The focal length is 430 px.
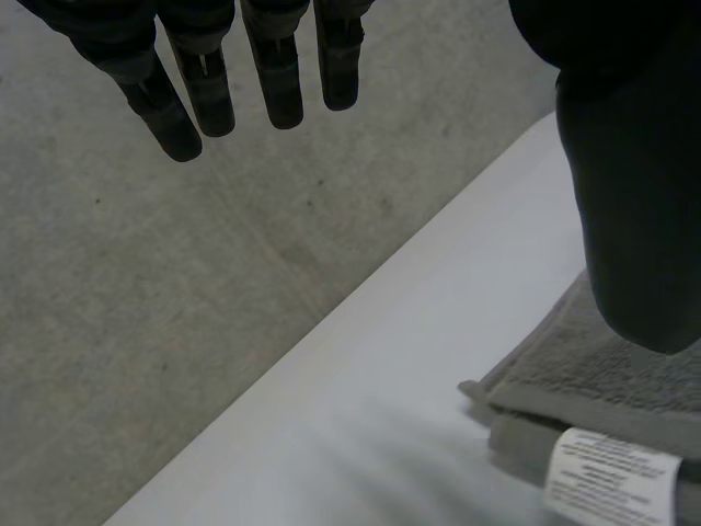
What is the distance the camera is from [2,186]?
1.624 ft

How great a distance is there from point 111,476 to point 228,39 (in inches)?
24.01

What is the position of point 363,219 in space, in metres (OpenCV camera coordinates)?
(0.019, -0.077, 0.708)

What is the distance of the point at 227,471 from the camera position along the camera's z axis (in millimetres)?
430

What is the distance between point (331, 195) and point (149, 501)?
475mm

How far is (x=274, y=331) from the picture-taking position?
631mm

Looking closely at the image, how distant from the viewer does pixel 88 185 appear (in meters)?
0.53

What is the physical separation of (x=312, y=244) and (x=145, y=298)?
0.25 m

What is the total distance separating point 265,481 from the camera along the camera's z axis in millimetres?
370

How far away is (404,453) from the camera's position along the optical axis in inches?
11.64

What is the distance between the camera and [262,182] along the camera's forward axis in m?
0.64

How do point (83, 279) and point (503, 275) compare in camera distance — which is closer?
point (503, 275)

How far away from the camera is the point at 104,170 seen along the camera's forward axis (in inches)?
21.39

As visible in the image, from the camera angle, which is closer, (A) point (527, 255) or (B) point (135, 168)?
(A) point (527, 255)

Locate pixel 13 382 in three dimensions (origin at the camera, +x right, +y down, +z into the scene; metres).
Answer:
(-0.389, 0.134, 0.490)

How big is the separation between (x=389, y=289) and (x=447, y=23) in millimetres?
561

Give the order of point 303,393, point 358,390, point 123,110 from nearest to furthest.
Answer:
point 358,390 → point 303,393 → point 123,110

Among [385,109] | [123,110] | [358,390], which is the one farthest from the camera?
[385,109]

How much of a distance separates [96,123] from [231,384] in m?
0.38

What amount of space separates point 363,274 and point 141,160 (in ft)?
1.18

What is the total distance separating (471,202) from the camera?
0.70m

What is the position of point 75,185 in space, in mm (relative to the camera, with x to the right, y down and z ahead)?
(-342, -100, 528)

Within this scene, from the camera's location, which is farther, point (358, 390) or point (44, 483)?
point (44, 483)
